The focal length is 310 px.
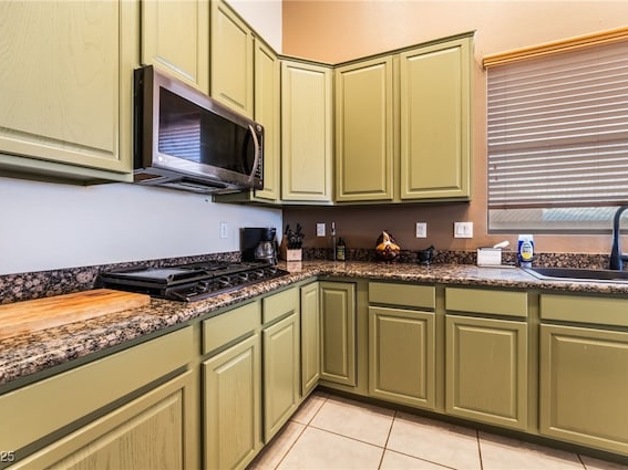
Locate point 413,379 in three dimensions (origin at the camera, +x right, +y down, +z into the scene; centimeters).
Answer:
(60, 88, 190)

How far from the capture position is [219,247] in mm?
2118

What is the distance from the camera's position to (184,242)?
1.82m

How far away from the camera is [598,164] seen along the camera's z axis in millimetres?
2101

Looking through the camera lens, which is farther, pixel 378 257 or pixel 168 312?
pixel 378 257

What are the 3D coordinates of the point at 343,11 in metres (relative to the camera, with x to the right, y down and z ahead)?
(0.26, -1.94, 2.70)

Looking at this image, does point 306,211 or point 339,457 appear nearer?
point 339,457

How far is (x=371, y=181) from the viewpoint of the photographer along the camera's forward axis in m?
2.32

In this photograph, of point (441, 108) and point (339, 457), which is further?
point (441, 108)

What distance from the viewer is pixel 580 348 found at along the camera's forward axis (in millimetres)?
1567

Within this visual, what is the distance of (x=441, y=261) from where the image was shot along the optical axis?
2399mm

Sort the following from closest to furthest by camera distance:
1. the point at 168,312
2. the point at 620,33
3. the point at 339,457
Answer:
the point at 168,312, the point at 339,457, the point at 620,33

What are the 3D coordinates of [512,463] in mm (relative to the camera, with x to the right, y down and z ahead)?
(982, 1137, 1571)

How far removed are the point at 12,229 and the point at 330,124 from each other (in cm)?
200

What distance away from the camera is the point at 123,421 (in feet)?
2.76

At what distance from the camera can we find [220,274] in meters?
1.46

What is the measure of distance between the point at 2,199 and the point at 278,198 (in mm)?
1440

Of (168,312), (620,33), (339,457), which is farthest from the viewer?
(620,33)

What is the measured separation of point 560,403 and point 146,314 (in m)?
1.99

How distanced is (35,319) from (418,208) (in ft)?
7.65

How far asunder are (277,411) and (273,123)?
1.79 metres

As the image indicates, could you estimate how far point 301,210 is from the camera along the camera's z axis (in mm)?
2849

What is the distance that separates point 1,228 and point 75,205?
253 mm
